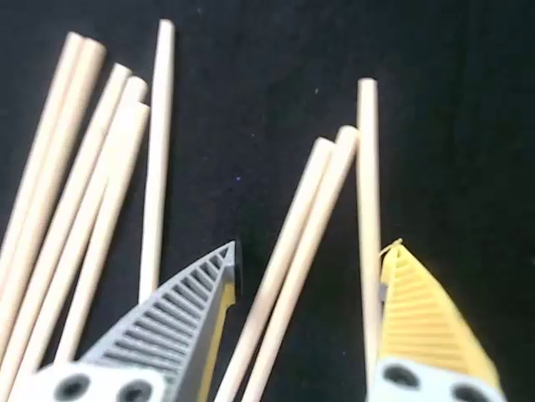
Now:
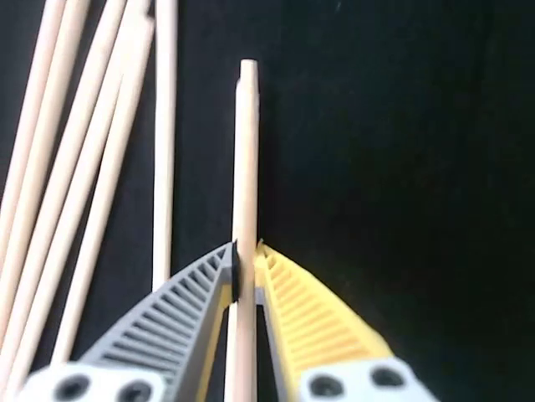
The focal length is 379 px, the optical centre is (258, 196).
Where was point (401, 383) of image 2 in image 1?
on the gripper
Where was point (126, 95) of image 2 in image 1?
[121, 168]
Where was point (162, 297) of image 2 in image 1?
on the gripper
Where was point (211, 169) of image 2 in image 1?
[200, 238]
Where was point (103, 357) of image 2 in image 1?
on the gripper
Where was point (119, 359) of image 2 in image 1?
on the gripper
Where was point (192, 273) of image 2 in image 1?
on the gripper
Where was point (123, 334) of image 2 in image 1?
on the gripper
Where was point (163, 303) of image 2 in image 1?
on the gripper
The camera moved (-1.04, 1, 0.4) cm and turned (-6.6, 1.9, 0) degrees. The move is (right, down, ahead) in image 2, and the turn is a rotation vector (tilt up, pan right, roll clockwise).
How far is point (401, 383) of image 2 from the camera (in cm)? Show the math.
Same point in image 1: it moves with the camera, so can't triangulate
Estimated depth: about 7.5 cm
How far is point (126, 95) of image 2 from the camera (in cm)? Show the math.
Same point in image 1: (121, 168)
Lens distortion: small
Corrected for the turn = (121, 168) rotated by (6.6, -1.9, 0) degrees = (104, 123)
Parallax in y = 123 - 95 = 28 px
Pixels from centre = 123 - 196 = -73 px
Depth = (focal length * move down - pixels from centre * move ahead) / parallax = (379 * 1 - (-73) * 0.4) / 28 = (379 - (-29.2)) / 28 = 408.2 / 28 = 14.6 cm
